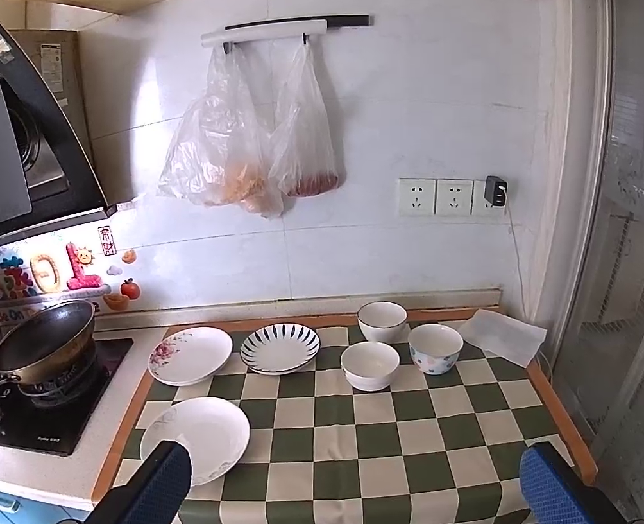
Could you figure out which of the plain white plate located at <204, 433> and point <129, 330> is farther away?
point <129, 330>

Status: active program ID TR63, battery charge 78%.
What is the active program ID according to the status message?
The active program ID is TR63.

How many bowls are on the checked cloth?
There are three bowls on the checked cloth.

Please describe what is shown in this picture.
The picture shows a kitchen in which plates and bowls rest on a checked cloth beside a cooktop holding a dark pan, with plastic bags hanging on the tiled wall behind.

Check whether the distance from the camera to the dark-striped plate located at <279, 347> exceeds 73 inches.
no

